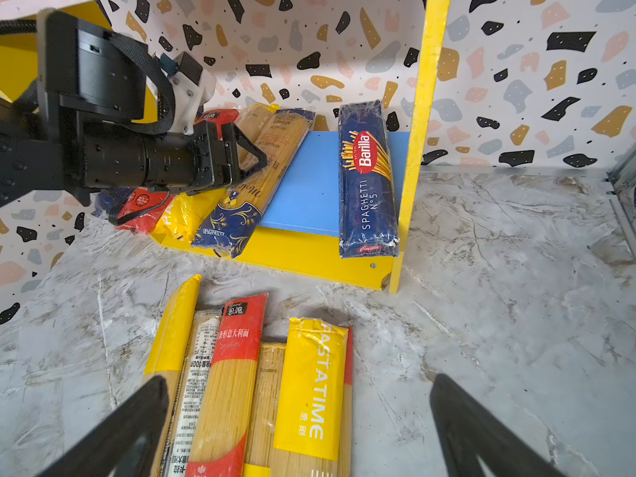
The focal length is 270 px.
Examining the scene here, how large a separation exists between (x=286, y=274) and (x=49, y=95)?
380mm

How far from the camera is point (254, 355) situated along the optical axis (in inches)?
15.19

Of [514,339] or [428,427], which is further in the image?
[514,339]

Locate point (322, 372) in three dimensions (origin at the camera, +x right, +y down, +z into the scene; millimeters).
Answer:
(4, 160, 343)

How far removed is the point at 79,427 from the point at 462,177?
790 mm

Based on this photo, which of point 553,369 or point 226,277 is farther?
point 226,277

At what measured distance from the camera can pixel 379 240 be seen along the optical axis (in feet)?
0.96

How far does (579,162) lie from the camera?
53.7 cm

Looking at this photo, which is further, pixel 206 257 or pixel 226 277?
pixel 206 257

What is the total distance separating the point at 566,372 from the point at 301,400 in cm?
33.4

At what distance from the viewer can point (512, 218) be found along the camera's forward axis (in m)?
0.49

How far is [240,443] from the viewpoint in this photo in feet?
1.06

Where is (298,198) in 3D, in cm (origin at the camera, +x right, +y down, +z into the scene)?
(-3.1, -5.5, 39.4)

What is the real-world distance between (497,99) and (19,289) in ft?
3.58

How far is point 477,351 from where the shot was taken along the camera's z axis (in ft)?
1.26

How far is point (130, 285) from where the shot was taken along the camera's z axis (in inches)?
21.03

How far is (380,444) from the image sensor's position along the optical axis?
344 mm

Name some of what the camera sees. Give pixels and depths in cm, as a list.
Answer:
- yellow PASTATIME bag (312, 384): 33.8 cm
